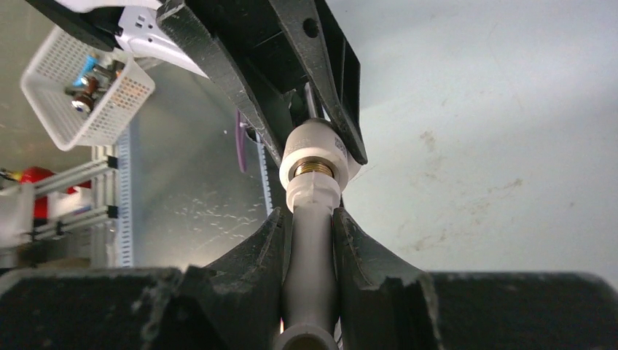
How far into the scene is point [384, 138], counting from the camera? Approx. 550 millimetres
How much distance separates the camera from point [218, 148]? Approx. 660 millimetres
If I'm looking through this camera, how far away is point [585, 273]? Approx. 417 millimetres
What's the range from the camera to point [99, 195]? Approx. 752 millimetres
I need the depth offset of point [14, 55] relative to point [219, 124], please. Approx. 1015 millimetres
Estimate the camera's range to point [267, 114]. Approx. 191 millimetres
